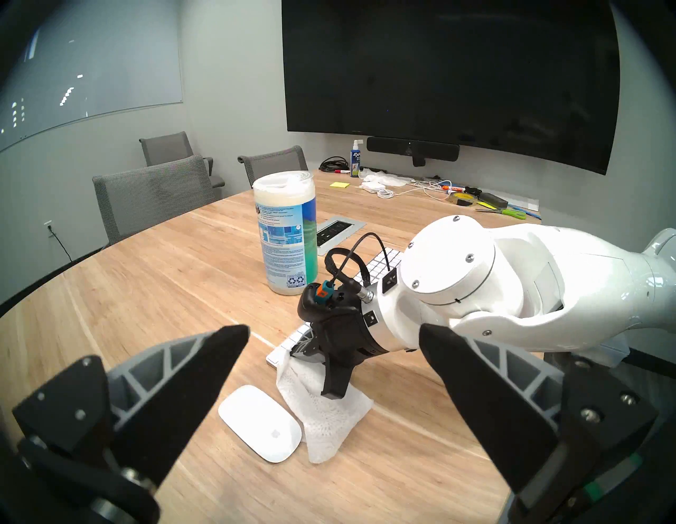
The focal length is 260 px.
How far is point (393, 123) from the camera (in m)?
1.222
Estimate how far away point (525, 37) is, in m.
0.768
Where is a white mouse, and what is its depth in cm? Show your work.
Location: (259, 421)
Opposite edges: (244, 441), (279, 404)
Apparent span = √((279 − 244)² + (441 − 404)²) = 51 px
True span ≈ 5.7 cm
Distance = focal length × true span / apparent span = 260 × 5.7 / 51 = 29.1 cm
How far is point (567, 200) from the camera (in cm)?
103.2
